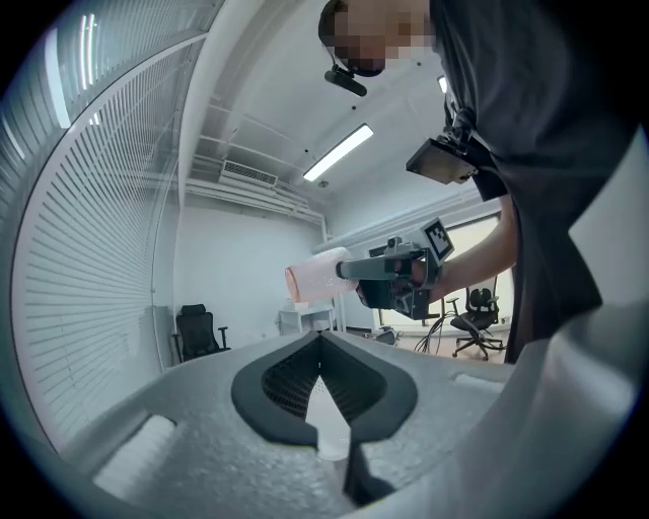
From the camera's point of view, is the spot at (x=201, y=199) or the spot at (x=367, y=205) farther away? The spot at (x=367, y=205).
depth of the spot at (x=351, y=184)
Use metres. About 3.46 m.
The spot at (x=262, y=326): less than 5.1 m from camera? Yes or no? Yes.
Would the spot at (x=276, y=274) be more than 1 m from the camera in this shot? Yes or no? Yes.
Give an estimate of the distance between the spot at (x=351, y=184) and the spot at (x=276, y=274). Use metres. About 2.69 m.
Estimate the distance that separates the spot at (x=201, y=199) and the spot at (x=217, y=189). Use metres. About 0.59 m.
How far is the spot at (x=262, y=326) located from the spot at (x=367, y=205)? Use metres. About 3.24 m.
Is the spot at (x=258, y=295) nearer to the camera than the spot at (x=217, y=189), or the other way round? The spot at (x=217, y=189).
